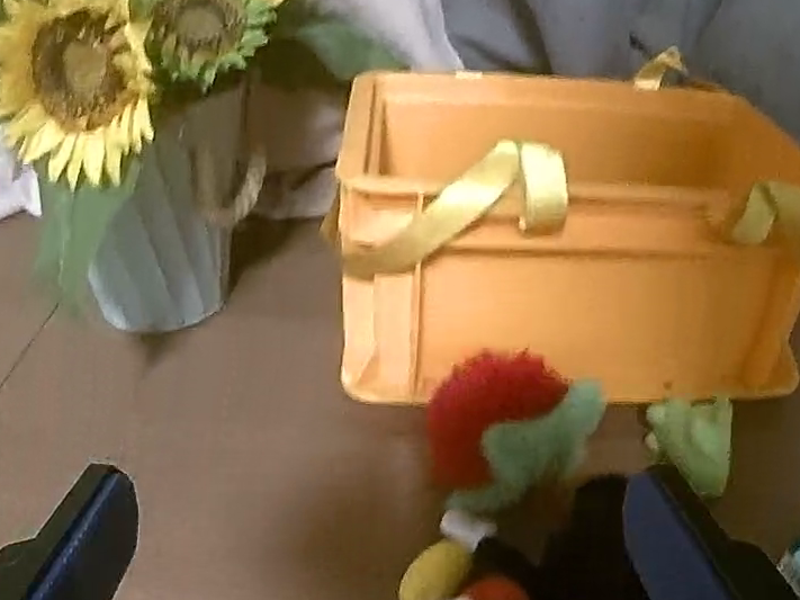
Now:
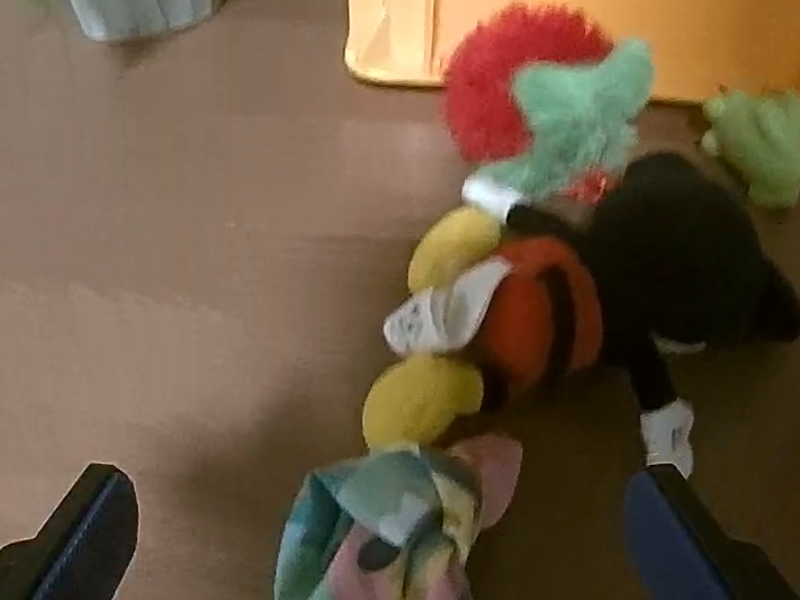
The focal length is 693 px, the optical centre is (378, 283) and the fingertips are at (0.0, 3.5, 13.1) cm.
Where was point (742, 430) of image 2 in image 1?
out of view
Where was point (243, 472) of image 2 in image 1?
out of view
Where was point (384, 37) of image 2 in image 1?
[375, 366]
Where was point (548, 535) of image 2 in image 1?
out of view
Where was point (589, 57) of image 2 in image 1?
[545, 404]
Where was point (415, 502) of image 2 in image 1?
out of view
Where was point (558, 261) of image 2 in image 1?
out of view
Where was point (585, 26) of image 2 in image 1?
[543, 369]
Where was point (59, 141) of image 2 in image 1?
[94, 439]
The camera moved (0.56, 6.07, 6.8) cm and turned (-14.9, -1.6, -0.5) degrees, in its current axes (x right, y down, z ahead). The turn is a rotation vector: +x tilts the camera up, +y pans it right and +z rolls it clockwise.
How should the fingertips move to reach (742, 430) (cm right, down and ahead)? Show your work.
Match in image 1: out of view, so can't triangulate
Estimated depth ~ 20.3 cm
Right of the camera ~ 12.0 cm
Down from the camera ~ 4.9 cm
From the fingertips = (right, down, depth) - fingertips = (12.0, 4.9, 20.3) - (0.0, 3.5, 13.1) = (12.0, 1.4, 7.2) cm
Would closing now pinch that exact spot? no
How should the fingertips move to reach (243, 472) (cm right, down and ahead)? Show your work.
Match in image 1: out of view, so can't triangulate
Estimated depth ~ 19.8 cm
Right of the camera ~ -4.0 cm
Down from the camera ~ 5.6 cm
From the fingertips = (right, down, depth) - fingertips = (-4.0, 5.6, 19.8) - (0.0, 3.5, 13.1) = (-4.0, 2.1, 6.7) cm
Would closing now pinch that exact spot? no
